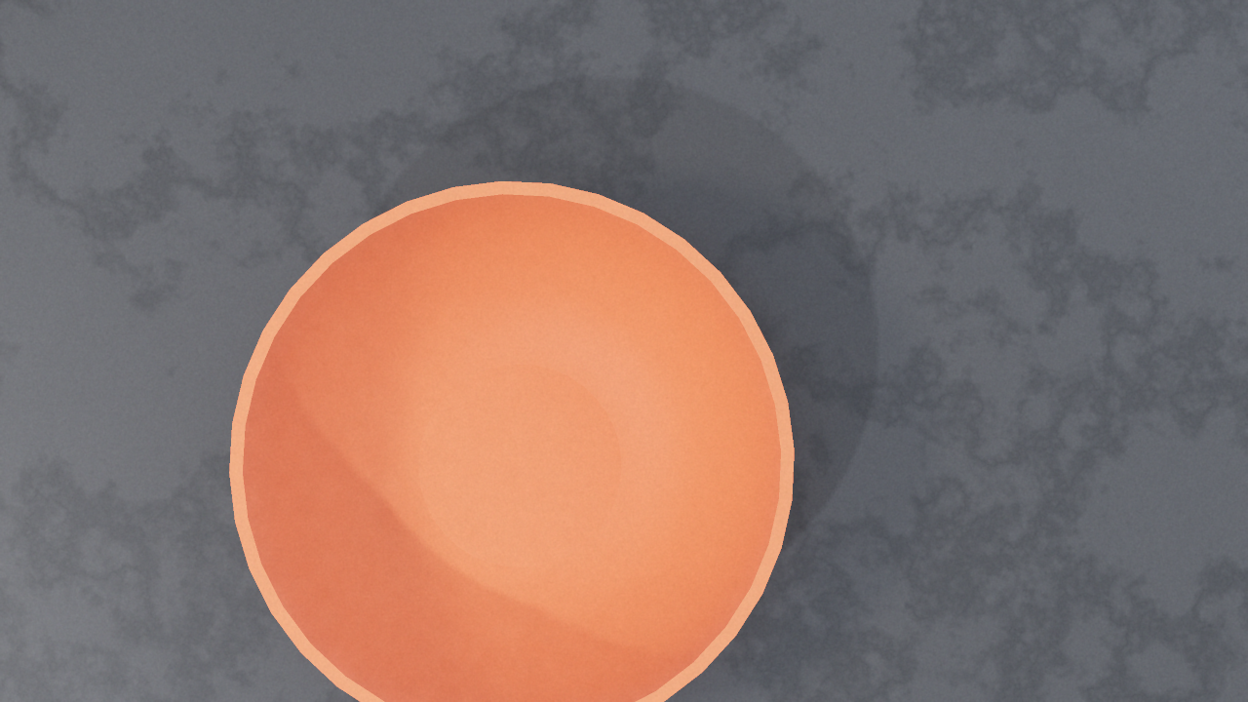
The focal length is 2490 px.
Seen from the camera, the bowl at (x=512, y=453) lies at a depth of 608mm.
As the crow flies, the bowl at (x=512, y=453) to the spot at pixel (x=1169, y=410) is 162mm.
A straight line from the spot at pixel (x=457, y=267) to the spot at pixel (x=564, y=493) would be 61mm long.
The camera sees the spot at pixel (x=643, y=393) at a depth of 607mm.
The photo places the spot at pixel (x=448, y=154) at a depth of 617mm.
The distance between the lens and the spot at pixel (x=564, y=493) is 607mm.
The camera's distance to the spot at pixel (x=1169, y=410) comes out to 613mm.
